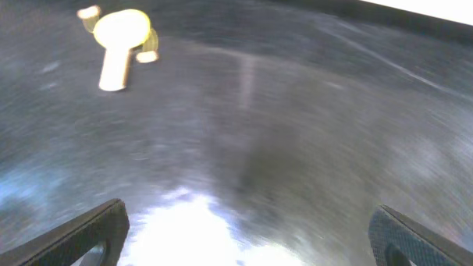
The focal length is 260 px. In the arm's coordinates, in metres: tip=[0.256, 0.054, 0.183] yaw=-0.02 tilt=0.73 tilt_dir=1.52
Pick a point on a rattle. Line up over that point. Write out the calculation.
Rattle: at (117, 39)
Spot straight below the gripper: (245, 195)
Gap right in the picture ~ -0.160 m
Gap up in the picture ~ 0.179 m
Picture right, in the arm's axes = (cos(yaw), sin(yaw)) = (cos(-0.02), sin(-0.02)) = (1.000, -0.020)
Picture up, in the arm's axes = (-sin(yaw), cos(yaw)) = (0.020, 1.000)
Move = gap right * picture right + gap up * picture up = -0.160 * (1.000, -0.020) + 0.179 * (0.020, 1.000) = (-0.156, 0.182) m
Goal = tip + move = (0.256, 0.054) + (-0.156, 0.182) = (0.100, 0.236) m
Length of the move = sqrt((-0.156)**2 + 0.182**2) = 0.240 m
Lined up already (within 0.02 m)? 0.240 >= 0.02, so no
